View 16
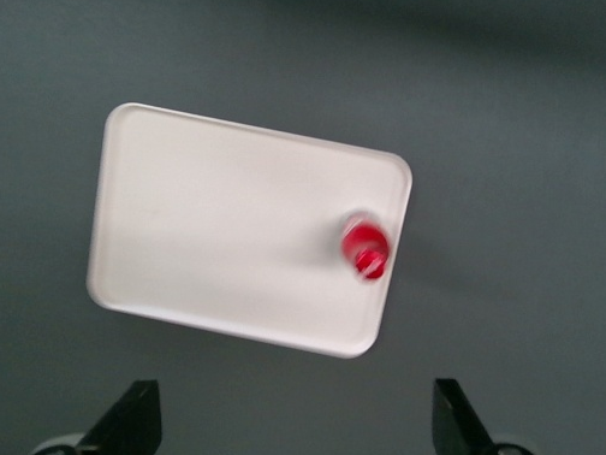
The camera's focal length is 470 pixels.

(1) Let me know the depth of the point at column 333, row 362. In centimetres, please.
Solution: 62.8 cm
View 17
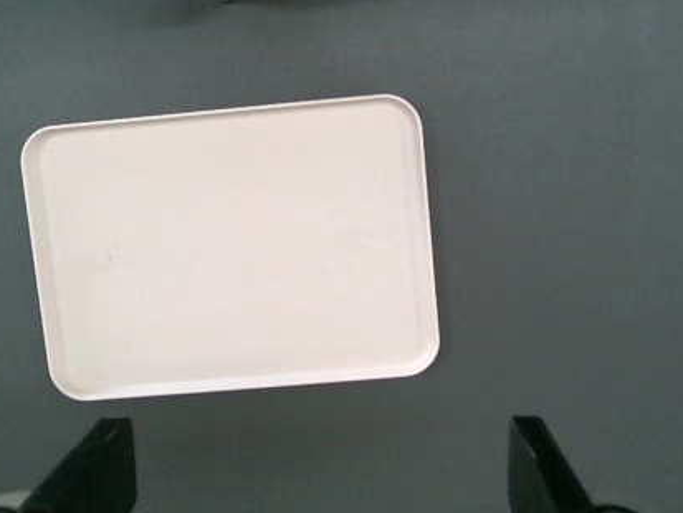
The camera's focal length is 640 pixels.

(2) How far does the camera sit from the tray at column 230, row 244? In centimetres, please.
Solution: 61.3 cm
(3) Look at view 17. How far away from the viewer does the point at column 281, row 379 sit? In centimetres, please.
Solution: 63.2 cm
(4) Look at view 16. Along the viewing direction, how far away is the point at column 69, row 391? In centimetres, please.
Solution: 65.5 cm
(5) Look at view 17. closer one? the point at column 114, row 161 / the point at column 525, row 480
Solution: the point at column 525, row 480
